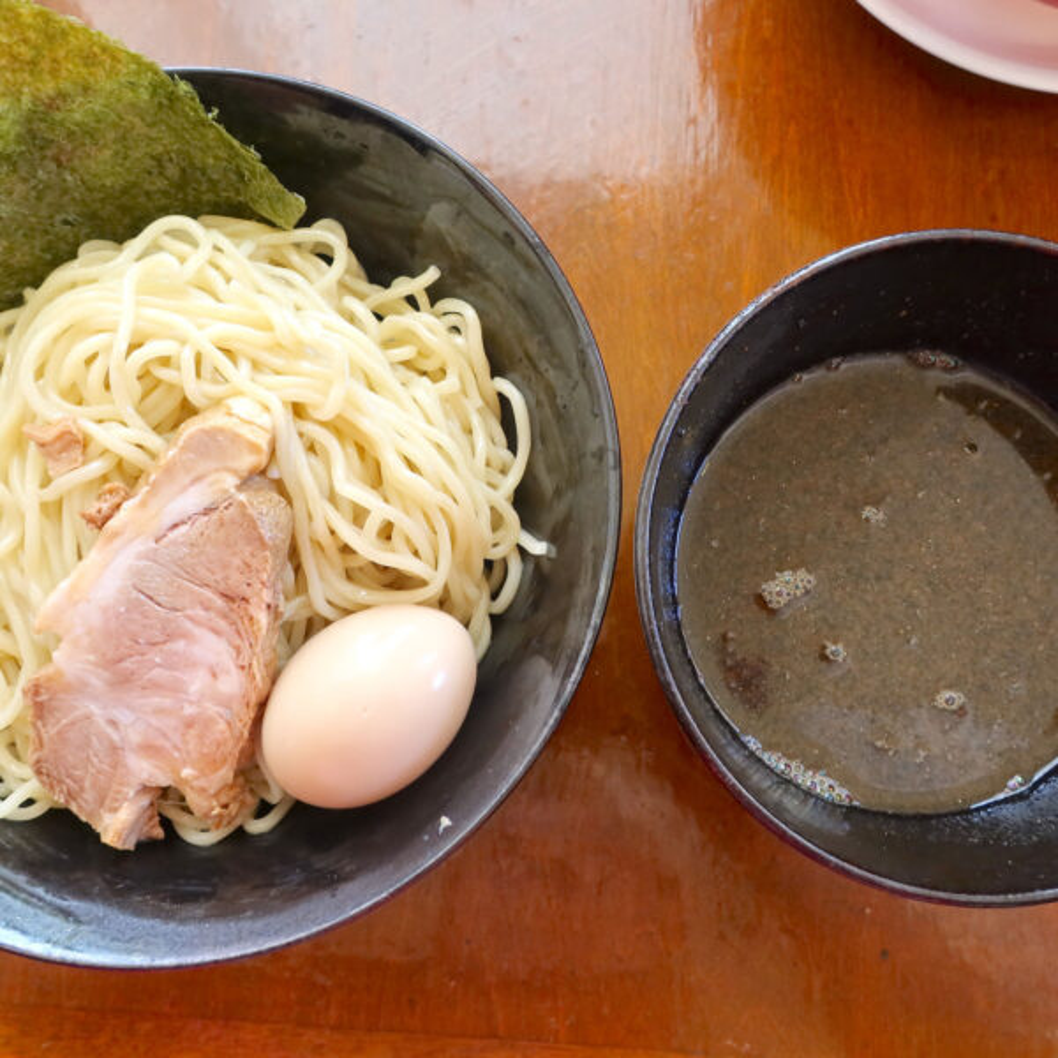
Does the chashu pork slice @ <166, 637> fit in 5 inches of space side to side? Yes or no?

Yes.

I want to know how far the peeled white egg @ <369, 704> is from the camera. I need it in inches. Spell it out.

Fourteen inches.

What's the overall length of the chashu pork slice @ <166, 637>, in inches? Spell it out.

Four inches.

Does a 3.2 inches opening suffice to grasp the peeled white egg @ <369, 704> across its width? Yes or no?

Yes.

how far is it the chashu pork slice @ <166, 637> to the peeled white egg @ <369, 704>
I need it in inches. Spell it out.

Two inches.

